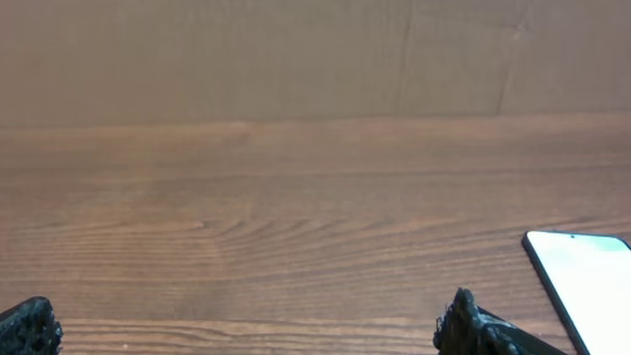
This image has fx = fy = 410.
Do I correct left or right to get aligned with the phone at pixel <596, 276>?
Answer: right
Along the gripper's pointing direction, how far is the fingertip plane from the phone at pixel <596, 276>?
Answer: about 0.172 m
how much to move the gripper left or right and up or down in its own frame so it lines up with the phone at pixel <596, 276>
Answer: 0.260 m right, 0.132 m down
